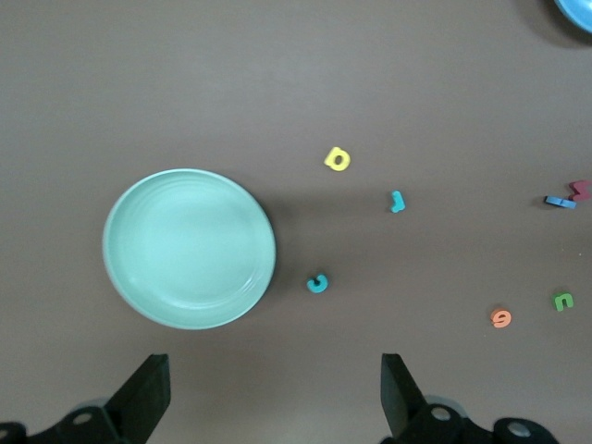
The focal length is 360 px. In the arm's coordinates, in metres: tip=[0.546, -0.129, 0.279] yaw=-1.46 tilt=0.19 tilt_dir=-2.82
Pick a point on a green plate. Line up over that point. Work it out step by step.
Green plate: at (190, 242)
Going straight down, the gripper lands at: (280, 213)
Offset right in the picture ≈ -0.111 m
Offset up in the picture ≈ -0.032 m
Picture right, in the arm's axes = (cos(yaw), sin(yaw)) = (cos(-1.46), sin(-1.46)) = (0.111, -0.994)
Picture up, in the arm's axes = (-sin(yaw), cos(yaw)) = (0.994, 0.111)
Move = offset right × picture right + offset up × picture up = -0.111 × (0.111, -0.994) + (-0.032) × (0.994, 0.111) = (-0.044, 0.107) m
Target = tip + move = (0.546, -0.129) + (-0.044, 0.107) = (0.502, -0.022) m
Length of the move = √((-0.044)² + 0.107²) = 0.116 m
Lined up before the move (within 0.02 m)? 0.116 ≥ 0.02, so no
